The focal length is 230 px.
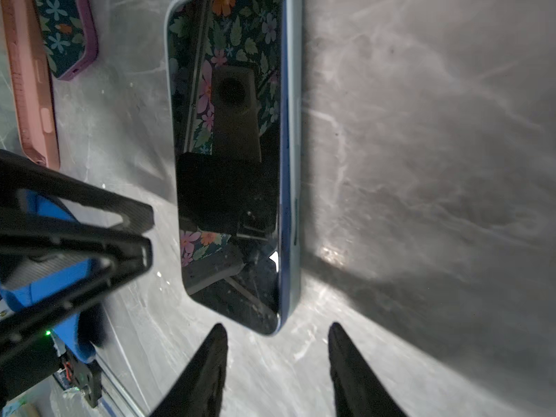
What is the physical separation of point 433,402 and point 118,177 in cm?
23.7

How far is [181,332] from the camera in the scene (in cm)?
18.8

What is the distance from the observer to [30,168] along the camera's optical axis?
0.112m

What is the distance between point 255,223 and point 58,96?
248 mm

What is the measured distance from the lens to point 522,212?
74mm

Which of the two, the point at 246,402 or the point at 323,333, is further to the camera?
the point at 246,402

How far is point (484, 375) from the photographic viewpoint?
8.9 centimetres

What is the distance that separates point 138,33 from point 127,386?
332 mm

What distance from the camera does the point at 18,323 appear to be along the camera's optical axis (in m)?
0.083

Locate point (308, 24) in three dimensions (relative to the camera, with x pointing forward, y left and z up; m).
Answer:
(0.092, -0.012, 0.069)

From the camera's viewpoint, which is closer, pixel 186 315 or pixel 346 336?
pixel 346 336

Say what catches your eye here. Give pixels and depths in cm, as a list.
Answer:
- purple-cased phone (70, 36): 17.0 cm
- pale blue phone case (294, 144): 9.6 cm
- salmon case (33, 83): 20.6 cm

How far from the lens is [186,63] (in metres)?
0.106

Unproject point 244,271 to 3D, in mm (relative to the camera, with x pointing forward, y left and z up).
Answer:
(111, 15, -28)

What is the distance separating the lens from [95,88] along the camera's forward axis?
18.0cm

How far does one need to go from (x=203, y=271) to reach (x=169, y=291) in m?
0.083

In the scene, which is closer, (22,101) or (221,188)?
(221,188)

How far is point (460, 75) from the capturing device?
73mm
